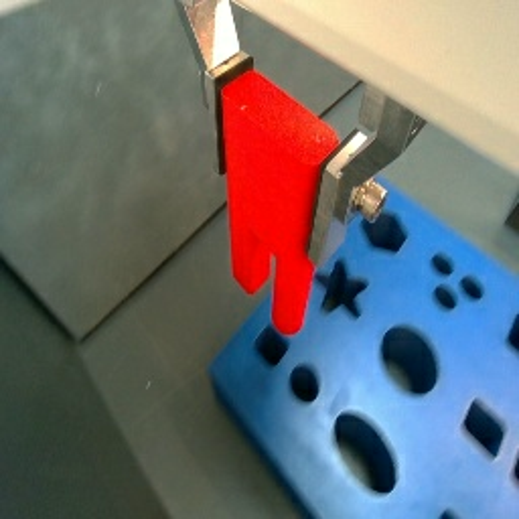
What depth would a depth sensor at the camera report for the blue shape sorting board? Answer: 23.2 cm
